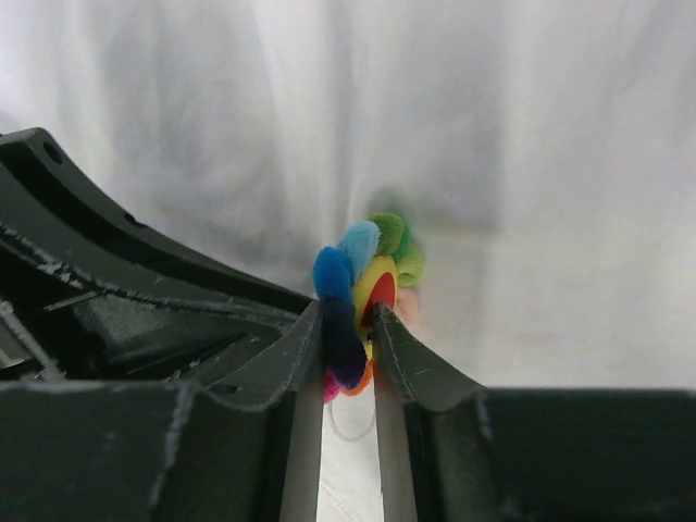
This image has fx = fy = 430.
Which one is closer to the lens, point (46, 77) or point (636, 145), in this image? point (636, 145)
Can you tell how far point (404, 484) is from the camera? about 6.6 centimeters
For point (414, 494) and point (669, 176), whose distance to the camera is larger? point (669, 176)
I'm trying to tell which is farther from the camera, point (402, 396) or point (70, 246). point (70, 246)
